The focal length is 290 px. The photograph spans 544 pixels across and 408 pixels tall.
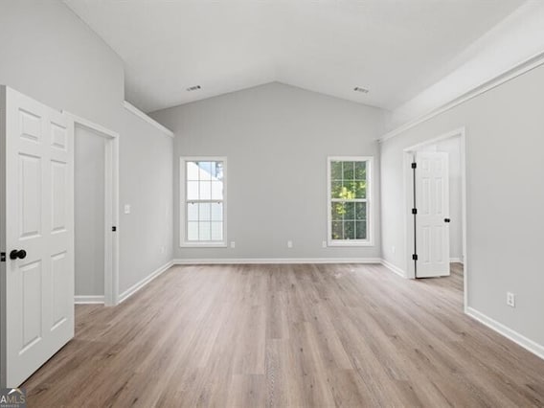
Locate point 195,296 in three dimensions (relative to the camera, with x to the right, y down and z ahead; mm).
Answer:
(-1033, 1254, 3882)

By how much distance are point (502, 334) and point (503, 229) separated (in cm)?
100

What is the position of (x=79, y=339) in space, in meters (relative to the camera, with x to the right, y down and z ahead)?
(-1.79, 1.26, 2.67)

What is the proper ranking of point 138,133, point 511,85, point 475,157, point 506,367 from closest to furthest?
point 506,367, point 511,85, point 475,157, point 138,133

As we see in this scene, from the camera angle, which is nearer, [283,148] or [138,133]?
[138,133]

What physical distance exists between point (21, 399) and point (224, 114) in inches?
203

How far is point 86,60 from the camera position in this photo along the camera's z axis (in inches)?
118

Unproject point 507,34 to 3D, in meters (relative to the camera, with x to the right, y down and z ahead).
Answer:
(2.31, -1.67, 2.80)

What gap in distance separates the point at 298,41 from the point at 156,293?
4114 mm

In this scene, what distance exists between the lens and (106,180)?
355 centimetres

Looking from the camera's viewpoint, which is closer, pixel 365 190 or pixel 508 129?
pixel 508 129

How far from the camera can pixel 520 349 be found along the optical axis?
2.44 meters

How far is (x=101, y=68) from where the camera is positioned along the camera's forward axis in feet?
10.7

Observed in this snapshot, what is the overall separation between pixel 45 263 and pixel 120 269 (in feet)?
4.86

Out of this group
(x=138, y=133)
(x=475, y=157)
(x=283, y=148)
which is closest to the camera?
(x=475, y=157)

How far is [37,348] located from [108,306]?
1.40 metres

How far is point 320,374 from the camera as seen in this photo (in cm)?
207

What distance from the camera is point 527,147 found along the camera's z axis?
97.4 inches

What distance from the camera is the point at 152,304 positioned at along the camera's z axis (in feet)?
11.8

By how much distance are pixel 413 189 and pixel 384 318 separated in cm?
254

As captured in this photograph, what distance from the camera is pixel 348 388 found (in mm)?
1920

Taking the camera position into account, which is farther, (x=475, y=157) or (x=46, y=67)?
(x=475, y=157)

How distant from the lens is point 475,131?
3.10 m
